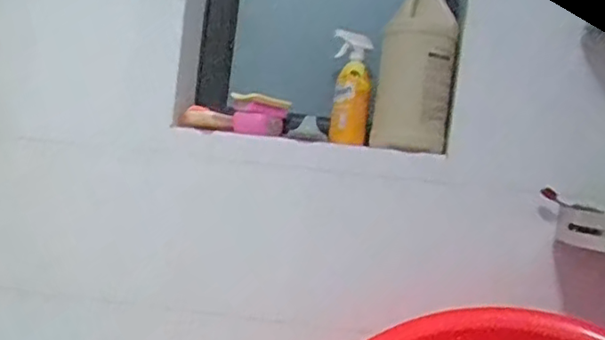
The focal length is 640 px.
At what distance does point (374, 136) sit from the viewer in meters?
1.320

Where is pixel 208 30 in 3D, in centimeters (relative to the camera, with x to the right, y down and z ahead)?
(-19.8, -29.3, 134.1)

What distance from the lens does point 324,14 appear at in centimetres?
129.1

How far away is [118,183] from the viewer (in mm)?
1359

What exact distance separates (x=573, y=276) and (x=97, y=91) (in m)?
0.989

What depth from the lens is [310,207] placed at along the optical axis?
4.541 feet

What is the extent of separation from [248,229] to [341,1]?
52.8cm

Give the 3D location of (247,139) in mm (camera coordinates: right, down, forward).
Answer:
(-107, -60, 1246)

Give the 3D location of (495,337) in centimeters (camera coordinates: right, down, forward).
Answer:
(30.3, 26.4, 100.2)

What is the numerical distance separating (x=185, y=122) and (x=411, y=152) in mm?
444

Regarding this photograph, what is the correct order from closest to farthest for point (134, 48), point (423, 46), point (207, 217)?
point (423, 46)
point (134, 48)
point (207, 217)

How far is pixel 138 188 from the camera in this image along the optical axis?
1364 millimetres

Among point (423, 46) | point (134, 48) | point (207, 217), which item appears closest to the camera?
point (423, 46)

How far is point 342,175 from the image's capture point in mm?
1299

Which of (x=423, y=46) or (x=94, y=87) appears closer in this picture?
(x=423, y=46)

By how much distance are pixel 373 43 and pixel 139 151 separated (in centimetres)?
53.0

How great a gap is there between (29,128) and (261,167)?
48.9 cm

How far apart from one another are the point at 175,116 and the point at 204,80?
0.466 feet

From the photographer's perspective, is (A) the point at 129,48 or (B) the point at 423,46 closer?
(B) the point at 423,46

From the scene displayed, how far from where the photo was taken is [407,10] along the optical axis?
1.209 m

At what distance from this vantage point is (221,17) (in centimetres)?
132.6

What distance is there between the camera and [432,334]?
1.072 metres

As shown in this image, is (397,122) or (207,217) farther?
(207,217)
